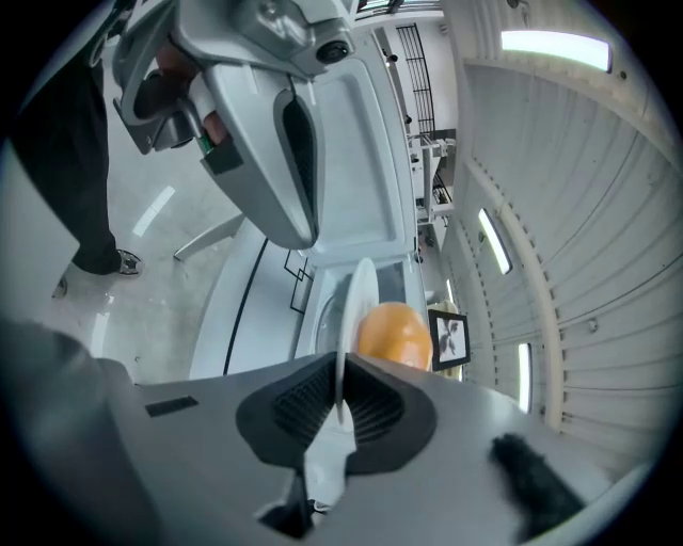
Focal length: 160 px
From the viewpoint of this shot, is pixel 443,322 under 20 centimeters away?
no
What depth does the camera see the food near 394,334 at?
12.1 centimeters
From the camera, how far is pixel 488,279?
254.7 centimeters
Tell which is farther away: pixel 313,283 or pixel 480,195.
pixel 480,195
